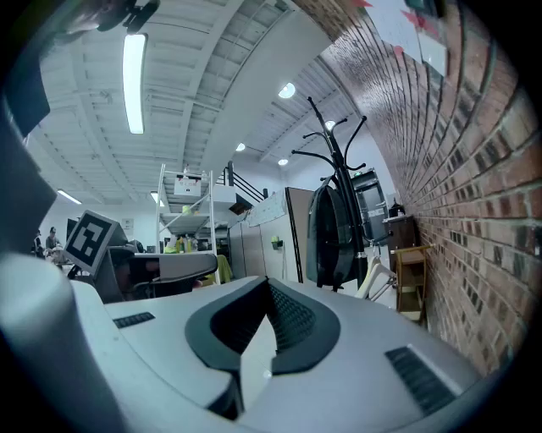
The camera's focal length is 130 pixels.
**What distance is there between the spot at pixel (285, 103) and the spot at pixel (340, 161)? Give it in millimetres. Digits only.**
4985

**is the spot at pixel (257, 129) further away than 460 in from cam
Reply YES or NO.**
NO

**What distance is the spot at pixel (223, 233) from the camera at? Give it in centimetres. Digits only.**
435.9

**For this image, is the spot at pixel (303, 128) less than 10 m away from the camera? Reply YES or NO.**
YES

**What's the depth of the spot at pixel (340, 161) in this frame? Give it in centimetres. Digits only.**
50.6

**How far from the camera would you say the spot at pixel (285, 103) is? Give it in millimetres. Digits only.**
3735

